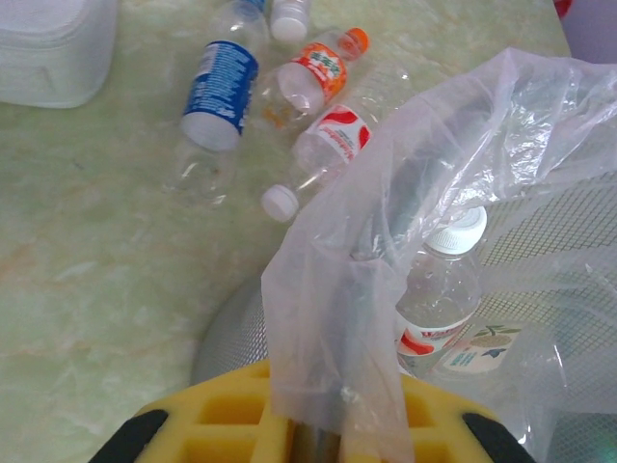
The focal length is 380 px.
In this image, the depth of the point at <208, 51> is roughly 33 cm.
From the point at <579, 52> to the point at <359, 226> it is 91 cm.
The depth of the point at <131, 225> is 32 cm.
The point at <208, 51> and the point at <46, 138> are 15 cm apart.
